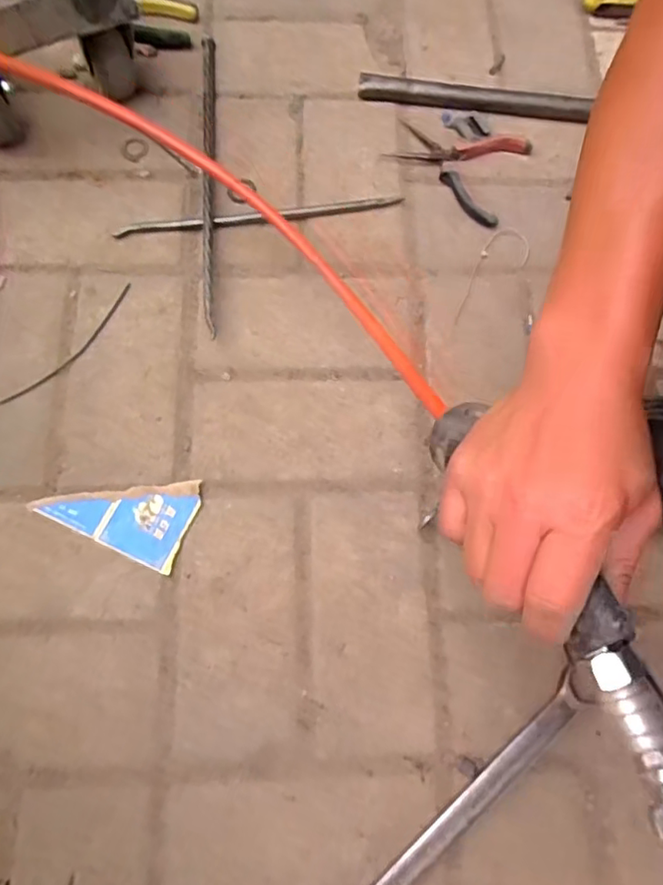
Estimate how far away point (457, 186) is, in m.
0.559
